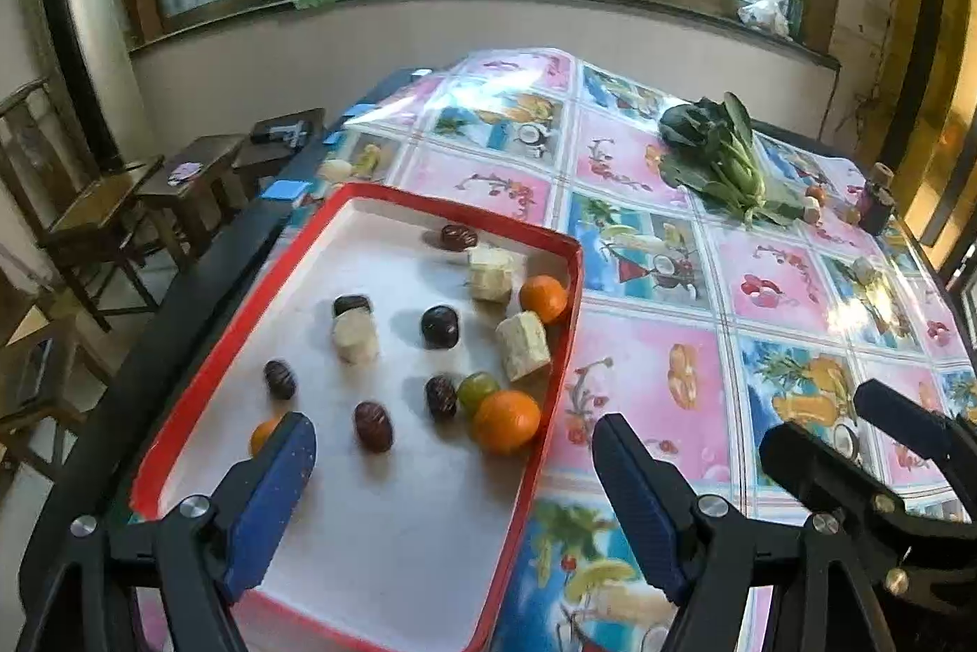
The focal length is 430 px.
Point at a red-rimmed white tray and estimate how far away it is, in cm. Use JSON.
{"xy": [394, 557], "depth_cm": 18.1}
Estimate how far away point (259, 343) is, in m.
0.257
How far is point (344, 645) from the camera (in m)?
0.150
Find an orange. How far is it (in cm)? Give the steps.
Pixel: (507, 417)
Opposite edges: (493, 452), (519, 392)
Span in pixels = sqrt((519 - 493)**2 + (452 - 392)**2) = 65 px
Actual span ~ 3.3 cm
Distance = focal length * actual span / span in pixels = 430 * 3.3 / 65 = 21.8 cm
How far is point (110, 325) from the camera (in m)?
1.203
